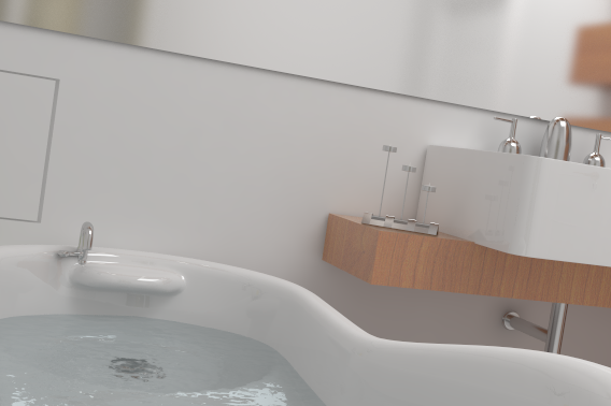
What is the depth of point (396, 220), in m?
2.262
